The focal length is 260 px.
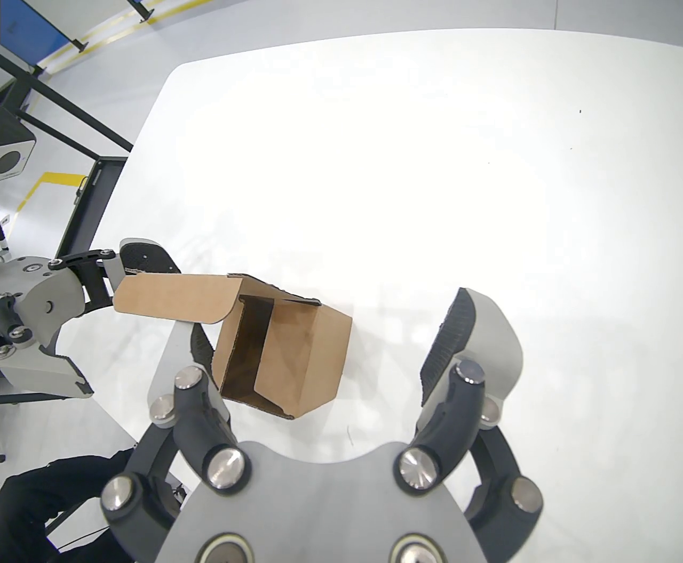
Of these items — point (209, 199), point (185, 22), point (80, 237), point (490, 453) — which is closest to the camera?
point (490, 453)

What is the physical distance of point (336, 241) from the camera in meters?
0.275

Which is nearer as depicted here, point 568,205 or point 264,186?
point 568,205

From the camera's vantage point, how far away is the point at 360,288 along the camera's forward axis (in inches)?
10.10

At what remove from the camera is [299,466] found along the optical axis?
0.061 metres

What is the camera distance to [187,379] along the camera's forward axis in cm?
8.3

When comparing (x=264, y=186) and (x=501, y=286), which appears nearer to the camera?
(x=501, y=286)

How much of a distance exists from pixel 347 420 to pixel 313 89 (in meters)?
0.387

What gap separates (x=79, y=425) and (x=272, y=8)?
85.94 inches

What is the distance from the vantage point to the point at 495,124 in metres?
0.243

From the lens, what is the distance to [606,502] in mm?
160

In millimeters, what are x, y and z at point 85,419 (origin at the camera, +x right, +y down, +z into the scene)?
(-1159, 632, 1117)

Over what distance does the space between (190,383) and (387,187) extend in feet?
0.809

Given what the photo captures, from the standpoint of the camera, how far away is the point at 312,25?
105.2cm

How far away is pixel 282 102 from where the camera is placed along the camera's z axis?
33.8cm

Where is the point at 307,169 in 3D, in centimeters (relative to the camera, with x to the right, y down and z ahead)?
(-3.6, -13.1, 30.6)

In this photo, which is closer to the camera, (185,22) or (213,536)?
(213,536)

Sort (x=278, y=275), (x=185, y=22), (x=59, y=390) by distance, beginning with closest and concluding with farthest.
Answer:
(x=59, y=390)
(x=278, y=275)
(x=185, y=22)

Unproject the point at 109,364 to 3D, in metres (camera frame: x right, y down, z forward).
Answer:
(-0.325, 0.119, 0.357)

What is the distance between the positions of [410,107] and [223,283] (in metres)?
0.290

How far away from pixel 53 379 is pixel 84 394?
0.017 meters

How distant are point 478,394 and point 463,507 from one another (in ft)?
0.627

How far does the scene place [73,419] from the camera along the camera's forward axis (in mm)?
1150
